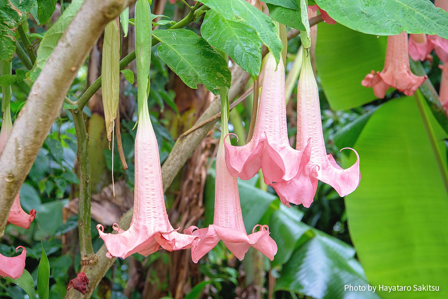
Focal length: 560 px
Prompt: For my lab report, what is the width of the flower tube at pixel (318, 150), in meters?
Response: 0.124 meters

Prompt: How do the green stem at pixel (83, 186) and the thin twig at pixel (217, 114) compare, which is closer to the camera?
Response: The green stem

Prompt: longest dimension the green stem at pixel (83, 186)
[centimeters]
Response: 24.3 centimeters

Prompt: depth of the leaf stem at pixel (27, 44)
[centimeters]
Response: 89.2 centimeters

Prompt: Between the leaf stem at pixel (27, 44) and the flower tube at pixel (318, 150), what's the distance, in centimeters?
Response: 48.8 centimeters

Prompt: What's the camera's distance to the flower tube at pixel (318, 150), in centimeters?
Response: 79.9 centimeters

